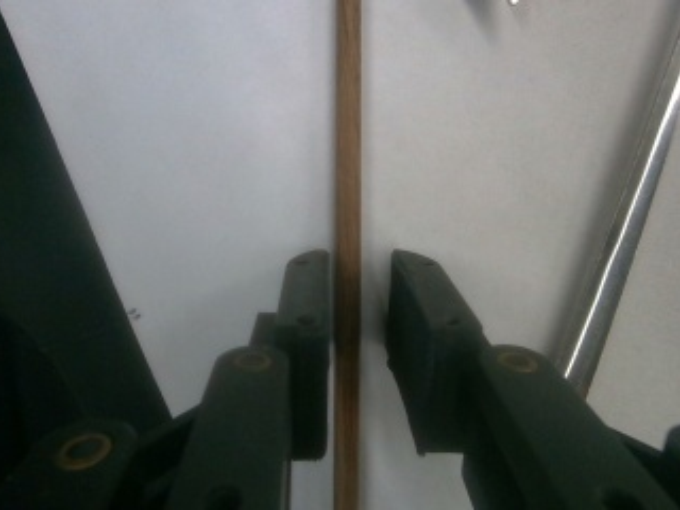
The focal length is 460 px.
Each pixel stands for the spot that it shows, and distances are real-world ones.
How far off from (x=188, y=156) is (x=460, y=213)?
0.07m

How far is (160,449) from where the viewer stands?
0.06 metres

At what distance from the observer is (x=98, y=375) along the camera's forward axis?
115 millimetres

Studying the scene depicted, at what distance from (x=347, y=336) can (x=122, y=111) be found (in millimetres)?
76

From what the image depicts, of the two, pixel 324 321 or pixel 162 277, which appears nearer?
pixel 324 321

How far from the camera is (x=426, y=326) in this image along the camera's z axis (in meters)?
0.07

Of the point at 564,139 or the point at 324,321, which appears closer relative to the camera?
the point at 324,321

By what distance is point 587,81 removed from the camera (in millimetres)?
109

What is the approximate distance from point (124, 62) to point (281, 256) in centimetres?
5.9

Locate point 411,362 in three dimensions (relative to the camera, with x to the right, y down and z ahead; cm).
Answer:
(1.2, 1.9, 8.1)

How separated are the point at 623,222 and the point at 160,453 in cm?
11.0

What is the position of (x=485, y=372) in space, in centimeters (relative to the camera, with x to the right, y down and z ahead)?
(2.0, 1.7, 6.6)

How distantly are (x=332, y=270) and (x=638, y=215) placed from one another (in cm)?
7.3

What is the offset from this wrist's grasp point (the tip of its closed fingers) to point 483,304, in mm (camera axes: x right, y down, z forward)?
(31, 3, 1)

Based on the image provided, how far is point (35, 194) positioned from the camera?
110 mm

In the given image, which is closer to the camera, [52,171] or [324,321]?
[324,321]

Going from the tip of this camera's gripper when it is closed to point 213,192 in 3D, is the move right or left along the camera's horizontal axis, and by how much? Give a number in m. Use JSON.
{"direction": "left", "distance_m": 0.034}

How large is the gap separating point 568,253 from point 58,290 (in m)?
0.13

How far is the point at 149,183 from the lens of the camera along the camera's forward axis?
0.359 ft

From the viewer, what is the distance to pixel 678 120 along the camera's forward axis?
110 millimetres

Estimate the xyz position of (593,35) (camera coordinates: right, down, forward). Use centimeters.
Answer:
(5.8, -5.0, 10.8)

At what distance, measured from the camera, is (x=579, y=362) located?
11.4 cm

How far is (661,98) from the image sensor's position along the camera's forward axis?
0.358 ft

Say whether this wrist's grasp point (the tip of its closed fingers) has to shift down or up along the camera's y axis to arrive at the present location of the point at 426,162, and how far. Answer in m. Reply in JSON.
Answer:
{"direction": "up", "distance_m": 0.030}

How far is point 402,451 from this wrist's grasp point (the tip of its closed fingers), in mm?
43
